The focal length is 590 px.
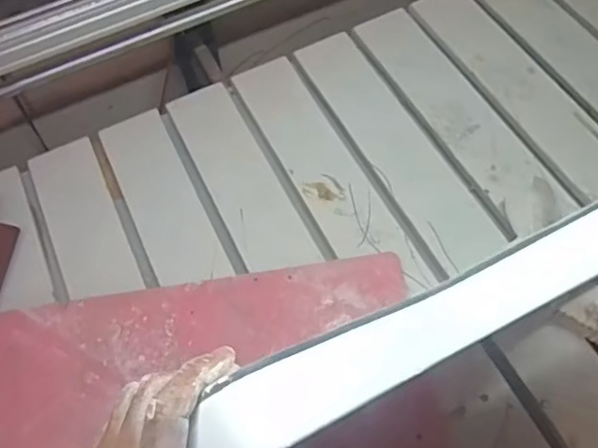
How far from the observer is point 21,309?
0.670 meters

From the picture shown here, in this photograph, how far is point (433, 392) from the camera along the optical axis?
2.101 ft

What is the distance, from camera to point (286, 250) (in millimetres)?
723

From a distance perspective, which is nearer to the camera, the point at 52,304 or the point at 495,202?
the point at 52,304

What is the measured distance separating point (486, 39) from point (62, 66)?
0.603 m

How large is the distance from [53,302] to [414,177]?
48.2cm

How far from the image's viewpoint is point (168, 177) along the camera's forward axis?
2.522 feet

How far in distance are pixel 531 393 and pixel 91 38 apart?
0.619 metres

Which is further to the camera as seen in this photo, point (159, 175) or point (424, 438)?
point (159, 175)

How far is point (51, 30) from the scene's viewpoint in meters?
0.608

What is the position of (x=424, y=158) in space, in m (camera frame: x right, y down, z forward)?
(0.164, -0.092, 0.795)

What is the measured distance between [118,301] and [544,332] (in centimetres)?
47.3

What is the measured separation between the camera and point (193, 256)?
72.3cm

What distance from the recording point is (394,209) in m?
0.755

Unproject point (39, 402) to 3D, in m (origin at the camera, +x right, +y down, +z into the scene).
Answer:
(-0.282, 0.189, 0.635)

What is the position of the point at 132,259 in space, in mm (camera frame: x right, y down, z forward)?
(-211, 42, 724)

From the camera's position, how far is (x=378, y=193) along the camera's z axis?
30.05 inches

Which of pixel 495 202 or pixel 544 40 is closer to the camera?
pixel 495 202

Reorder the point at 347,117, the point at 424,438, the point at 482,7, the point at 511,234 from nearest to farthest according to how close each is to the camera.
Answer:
1. the point at 424,438
2. the point at 511,234
3. the point at 347,117
4. the point at 482,7

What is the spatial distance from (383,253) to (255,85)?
316mm

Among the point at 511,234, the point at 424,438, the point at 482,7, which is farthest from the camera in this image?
the point at 482,7

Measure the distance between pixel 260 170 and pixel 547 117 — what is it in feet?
1.283

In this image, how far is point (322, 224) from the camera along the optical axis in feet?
2.424
